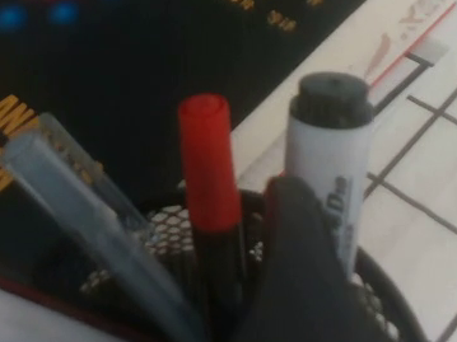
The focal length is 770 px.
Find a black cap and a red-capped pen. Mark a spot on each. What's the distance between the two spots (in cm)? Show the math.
Black cap: at (332, 102), depth ~ 13.9 cm
Red-capped pen: at (208, 164), depth ~ 13.7 cm
Gap in the image plane ~ 2.5 cm
Depth gap = 13.9 - 13.7 = 0.2 cm
Total distance = sqrt(gap in the image plane**2 + depth gap**2) = sqrt(2.5**2 + 0.2**2) = 2.5 cm
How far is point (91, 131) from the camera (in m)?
0.24
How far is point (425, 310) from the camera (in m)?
0.25
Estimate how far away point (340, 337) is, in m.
0.07
